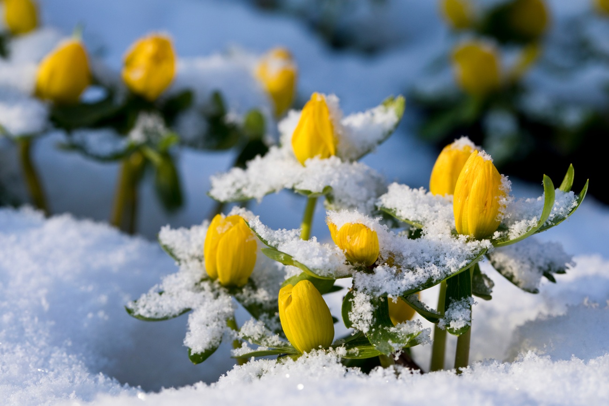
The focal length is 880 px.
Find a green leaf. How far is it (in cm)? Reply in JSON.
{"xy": [292, 262], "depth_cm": 21.0}
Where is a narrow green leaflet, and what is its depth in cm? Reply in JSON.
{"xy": [458, 304], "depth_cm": 21.4}
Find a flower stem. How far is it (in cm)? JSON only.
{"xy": [439, 335], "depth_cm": 23.7}
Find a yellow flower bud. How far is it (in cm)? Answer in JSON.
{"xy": [478, 198], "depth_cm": 21.2}
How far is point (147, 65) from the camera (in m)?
0.32
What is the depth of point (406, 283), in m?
0.21
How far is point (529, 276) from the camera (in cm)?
23.0
